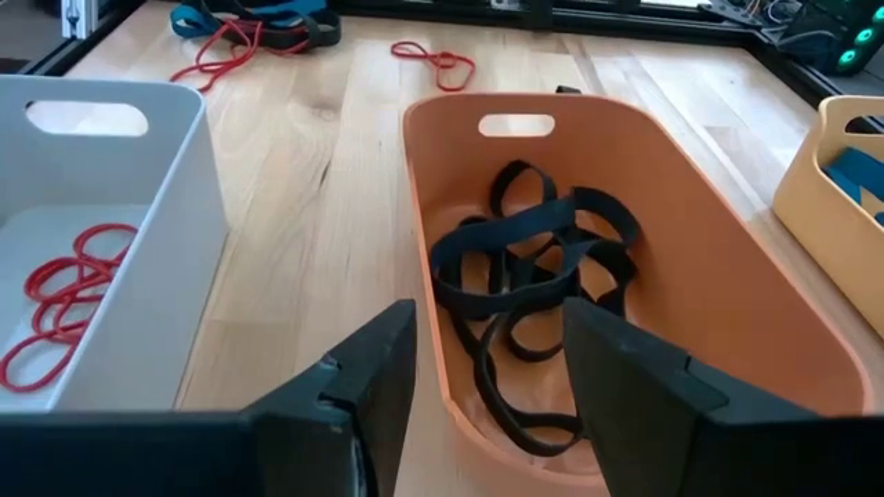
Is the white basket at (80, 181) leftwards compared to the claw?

yes

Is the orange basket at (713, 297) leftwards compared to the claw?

no

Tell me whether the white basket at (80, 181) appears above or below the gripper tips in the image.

In the image, the white basket at (80, 181) is above the gripper tips.

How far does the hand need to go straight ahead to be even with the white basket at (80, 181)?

160 millimetres or so.

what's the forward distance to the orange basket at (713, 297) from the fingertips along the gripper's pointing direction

Around 93 millimetres to go.

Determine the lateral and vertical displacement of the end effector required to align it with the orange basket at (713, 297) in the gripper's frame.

It's 118 millimetres to the right and 40 millimetres down in the gripper's frame.

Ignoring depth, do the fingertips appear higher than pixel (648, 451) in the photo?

Yes.

